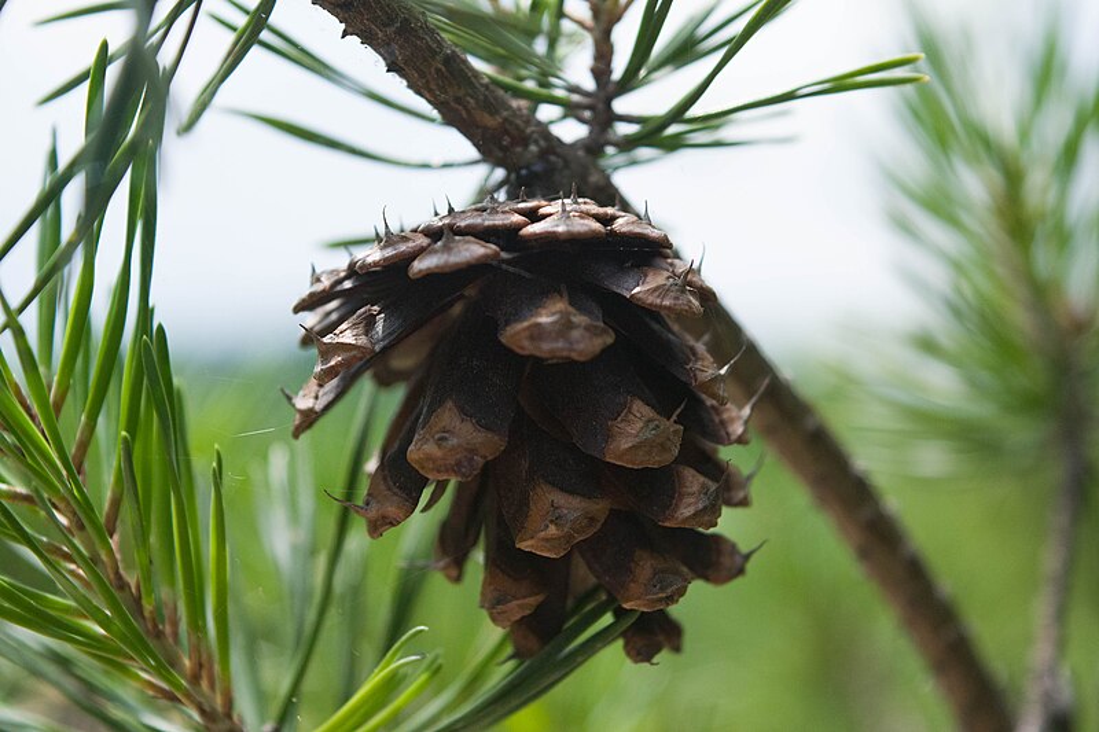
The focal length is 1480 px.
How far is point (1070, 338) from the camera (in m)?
0.395
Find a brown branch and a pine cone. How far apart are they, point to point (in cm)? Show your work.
Brown branch: at (1059, 567), depth ≈ 33.8 cm
Pine cone: at (539, 408), depth ≈ 21.9 cm
Offset in the image plane ≈ 12.4 cm
Depth offset = 33.8 − 21.9 = 11.9 cm
Distance = √(offset in the image plane² + depth offset²) = √(12.4² + 11.9²) = 17.2 cm
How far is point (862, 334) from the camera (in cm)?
43.4
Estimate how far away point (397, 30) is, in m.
0.213
